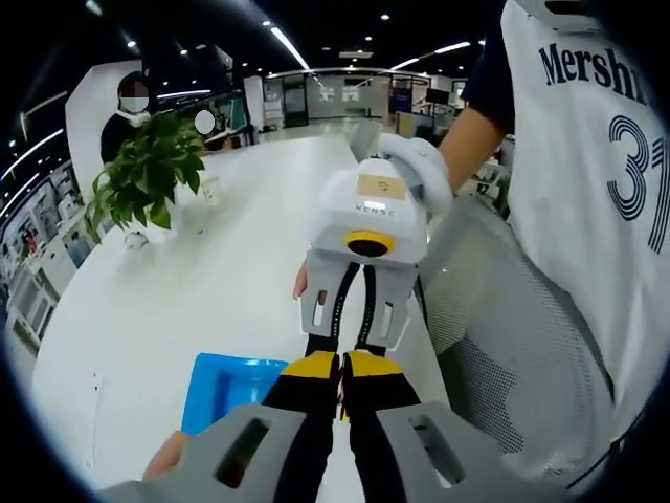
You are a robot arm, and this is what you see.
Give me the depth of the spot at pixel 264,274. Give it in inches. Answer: 15.3 inches
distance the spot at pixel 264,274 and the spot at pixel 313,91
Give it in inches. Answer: 242.6 inches
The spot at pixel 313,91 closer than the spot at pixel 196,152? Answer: no
